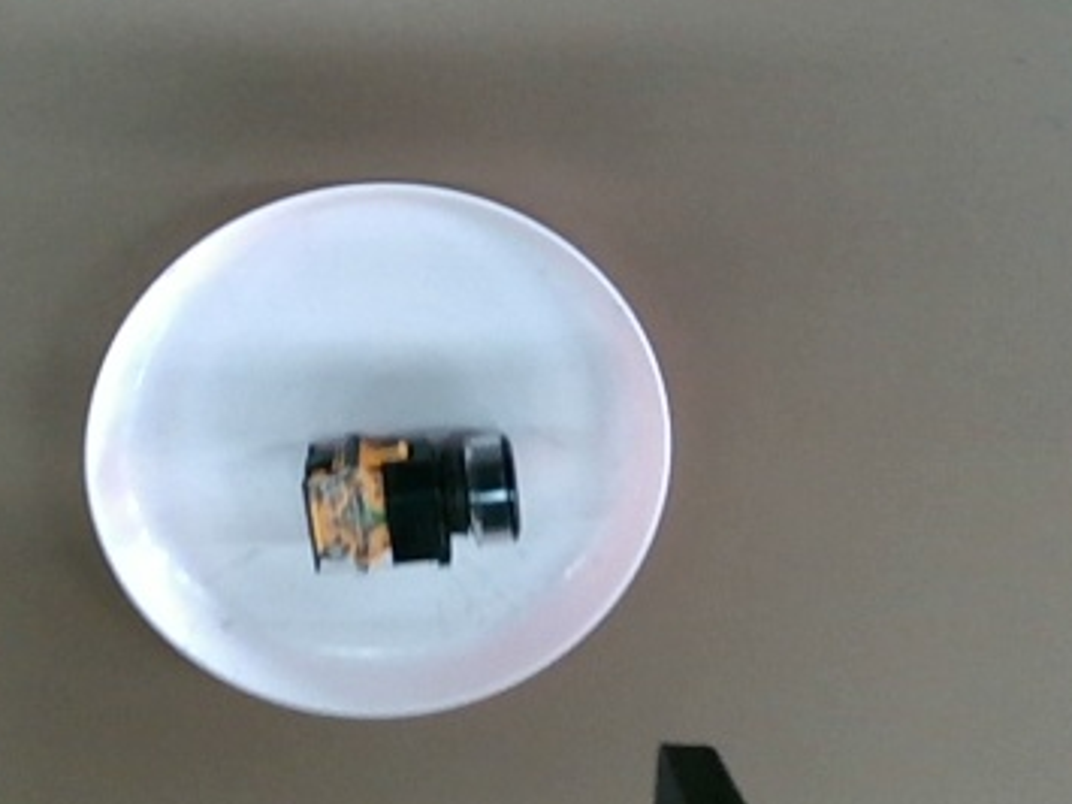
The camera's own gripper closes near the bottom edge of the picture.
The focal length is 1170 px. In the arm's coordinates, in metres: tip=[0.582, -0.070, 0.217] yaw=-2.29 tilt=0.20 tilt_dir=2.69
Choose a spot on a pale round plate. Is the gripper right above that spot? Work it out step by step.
Pale round plate: pixel (348, 309)
Going straight down, the gripper lands at: (320, 323)
Error right in the image: about 0.009 m
Error up in the image: about 0.005 m
Image right, in the arm's axes = (cos(yaw), sin(yaw)) = (cos(-2.29), sin(-2.29)) = (-0.659, -0.752)
Image up, in the arm's axes = (-sin(yaw), cos(yaw)) = (0.752, -0.659)
Move = error right * image right + error up * image up = 0.009 * (-0.659, -0.752) + 0.005 * (0.752, -0.659) = (-0.002, -0.010) m
Target = tip + move = (0.582, -0.070) + (-0.002, -0.010) = (0.580, -0.080) m
Length of the move = sqrt((-0.002)^2 + (-0.010)^2) = 0.010 m
Lined up (within 0.02 m)? 0.010 < 0.02, so yes
